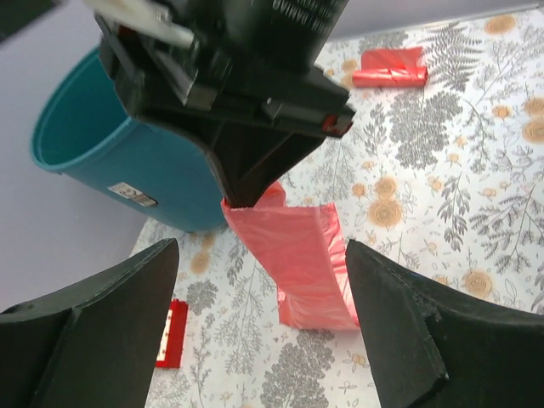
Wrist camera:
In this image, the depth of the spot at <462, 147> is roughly 0.462 meters.
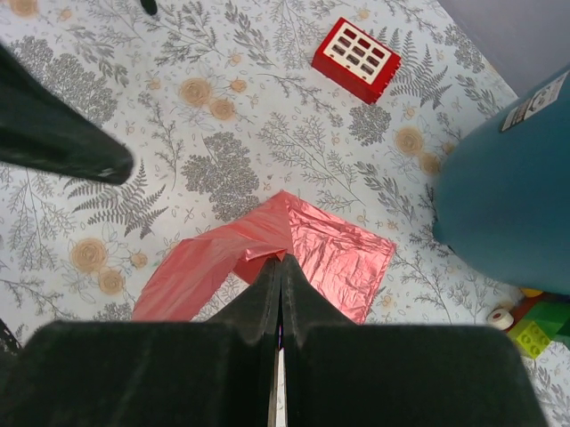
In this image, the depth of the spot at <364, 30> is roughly 0.486 meters.
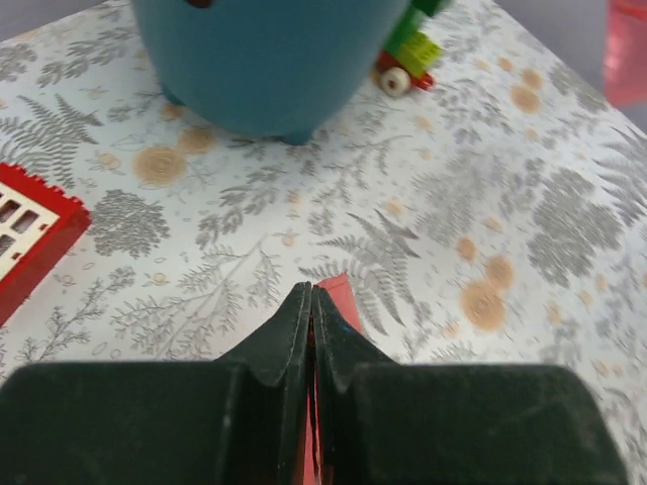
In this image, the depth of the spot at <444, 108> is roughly 0.443 meters.
